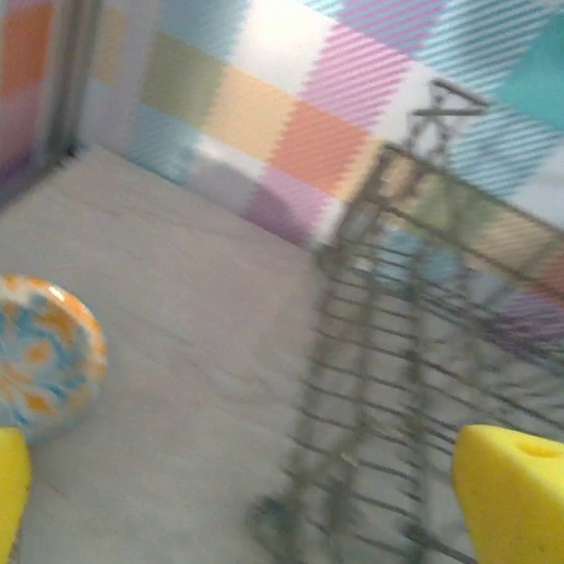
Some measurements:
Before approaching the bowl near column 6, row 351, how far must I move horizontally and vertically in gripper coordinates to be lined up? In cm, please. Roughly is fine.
16 cm left; 14 cm down
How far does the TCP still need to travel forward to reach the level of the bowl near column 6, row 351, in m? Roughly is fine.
0.22 m
